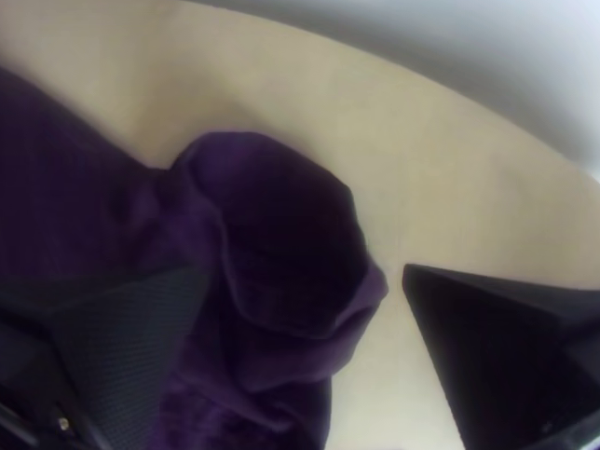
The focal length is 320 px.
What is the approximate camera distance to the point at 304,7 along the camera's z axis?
12.02 inches

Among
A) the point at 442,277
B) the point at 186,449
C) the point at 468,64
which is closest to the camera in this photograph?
the point at 442,277

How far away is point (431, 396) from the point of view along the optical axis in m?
0.16

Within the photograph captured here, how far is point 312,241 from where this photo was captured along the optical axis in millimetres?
164

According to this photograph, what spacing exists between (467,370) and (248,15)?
244mm

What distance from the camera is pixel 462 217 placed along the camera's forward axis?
171 mm

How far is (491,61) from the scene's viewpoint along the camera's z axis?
252mm

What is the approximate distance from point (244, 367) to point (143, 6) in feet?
0.94

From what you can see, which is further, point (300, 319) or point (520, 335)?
point (300, 319)

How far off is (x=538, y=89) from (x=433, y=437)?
13.21 inches

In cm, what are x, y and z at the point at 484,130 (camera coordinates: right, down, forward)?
(11.9, -5.8, 17.5)

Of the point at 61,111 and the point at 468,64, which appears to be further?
the point at 468,64

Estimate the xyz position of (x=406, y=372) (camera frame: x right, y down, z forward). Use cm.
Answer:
(6.1, 8.7, 16.6)

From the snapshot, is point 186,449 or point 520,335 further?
point 186,449

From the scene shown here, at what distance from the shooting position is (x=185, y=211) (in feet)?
0.50

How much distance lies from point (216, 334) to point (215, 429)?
0.199 feet

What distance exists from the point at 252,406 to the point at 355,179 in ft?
0.46

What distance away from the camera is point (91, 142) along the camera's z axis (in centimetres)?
19.3

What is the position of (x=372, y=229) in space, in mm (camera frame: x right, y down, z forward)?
(40, 3, 175)

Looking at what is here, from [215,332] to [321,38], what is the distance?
0.19 m

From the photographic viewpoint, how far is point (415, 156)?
17.7cm

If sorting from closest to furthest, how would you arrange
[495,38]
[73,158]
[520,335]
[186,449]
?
[520,335] → [186,449] → [73,158] → [495,38]

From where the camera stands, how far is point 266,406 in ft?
0.51
